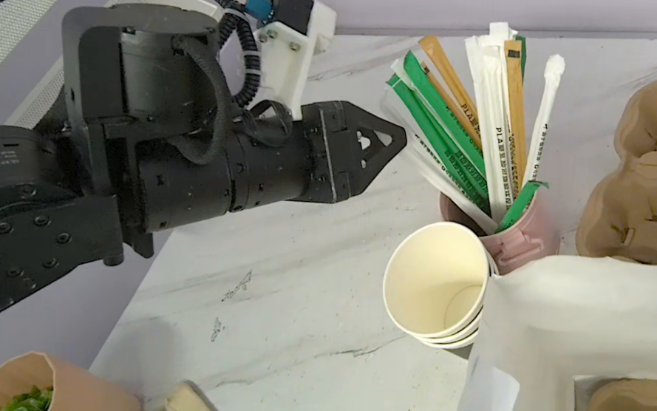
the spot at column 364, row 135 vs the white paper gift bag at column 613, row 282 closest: The white paper gift bag at column 613, row 282.
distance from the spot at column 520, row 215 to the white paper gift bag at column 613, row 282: 19.8 cm.
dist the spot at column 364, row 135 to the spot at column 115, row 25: 18.2 cm.
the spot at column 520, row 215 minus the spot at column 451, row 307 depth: -6.1 cm.
